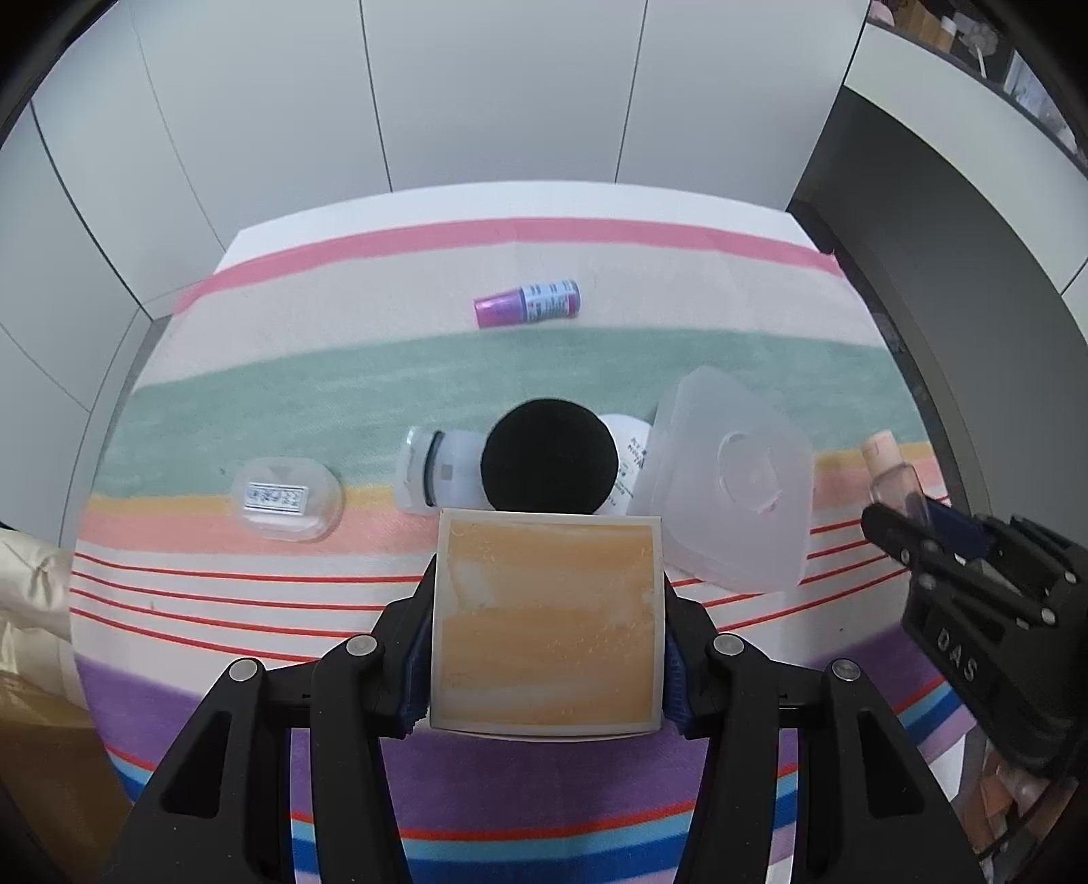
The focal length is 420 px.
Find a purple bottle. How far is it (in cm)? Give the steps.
Location: (529, 304)
Endpoints: (474, 312), (580, 297)
Apparent size = √((580 - 474)² + (312 - 297)²) = 107 px
Real size ≈ 5.8 cm
Depth = focal length · real size / apparent size = 420 · 5.8 / 107 = 22.8 cm
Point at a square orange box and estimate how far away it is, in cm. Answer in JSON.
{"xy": [548, 623], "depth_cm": 8.2}
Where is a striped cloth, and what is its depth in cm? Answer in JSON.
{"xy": [341, 381], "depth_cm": 20.4}
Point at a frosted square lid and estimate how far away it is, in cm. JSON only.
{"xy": [735, 477], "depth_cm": 15.3}
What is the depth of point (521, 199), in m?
0.281
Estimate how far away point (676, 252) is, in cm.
26.2
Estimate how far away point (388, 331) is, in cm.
21.9
